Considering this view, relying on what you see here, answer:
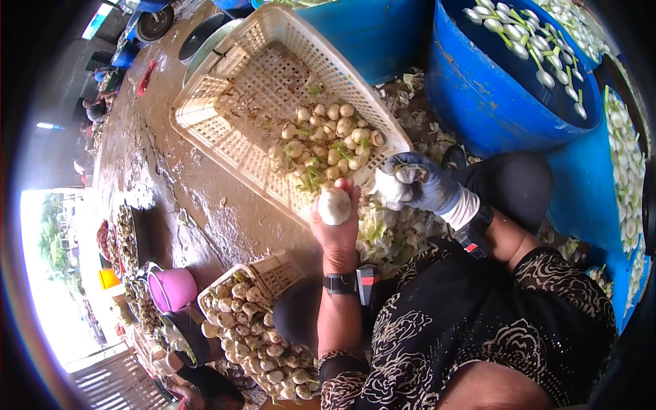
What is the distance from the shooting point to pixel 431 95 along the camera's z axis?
62.5cm

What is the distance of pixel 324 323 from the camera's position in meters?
0.327

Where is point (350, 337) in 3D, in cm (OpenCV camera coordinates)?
(1.5, 22.2, 30.8)

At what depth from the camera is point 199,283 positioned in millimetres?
905

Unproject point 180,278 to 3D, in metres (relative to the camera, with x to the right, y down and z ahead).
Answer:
(-0.847, 0.368, 0.809)

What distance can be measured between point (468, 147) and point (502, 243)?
1.571 feet

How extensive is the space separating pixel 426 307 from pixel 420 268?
16.1cm

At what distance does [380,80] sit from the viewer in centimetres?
68.5

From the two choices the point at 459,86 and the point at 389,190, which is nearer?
the point at 389,190

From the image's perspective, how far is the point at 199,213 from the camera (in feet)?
2.882

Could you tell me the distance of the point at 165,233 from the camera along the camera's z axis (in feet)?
3.054

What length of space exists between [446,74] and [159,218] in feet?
5.122

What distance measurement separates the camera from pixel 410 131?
2.257 ft

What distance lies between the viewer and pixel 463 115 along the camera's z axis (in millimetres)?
491

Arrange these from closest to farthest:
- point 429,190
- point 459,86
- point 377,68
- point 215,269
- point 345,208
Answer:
point 429,190, point 345,208, point 459,86, point 377,68, point 215,269

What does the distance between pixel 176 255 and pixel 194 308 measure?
421 millimetres

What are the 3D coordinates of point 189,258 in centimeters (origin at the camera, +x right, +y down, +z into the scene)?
(-82.7, 27.3, 89.2)

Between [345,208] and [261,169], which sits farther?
[261,169]

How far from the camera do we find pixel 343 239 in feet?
1.137

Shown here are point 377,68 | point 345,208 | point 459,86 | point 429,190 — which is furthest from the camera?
point 377,68

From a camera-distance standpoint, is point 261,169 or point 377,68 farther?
point 377,68

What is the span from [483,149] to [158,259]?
1855 millimetres

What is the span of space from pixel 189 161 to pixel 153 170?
0.407 metres
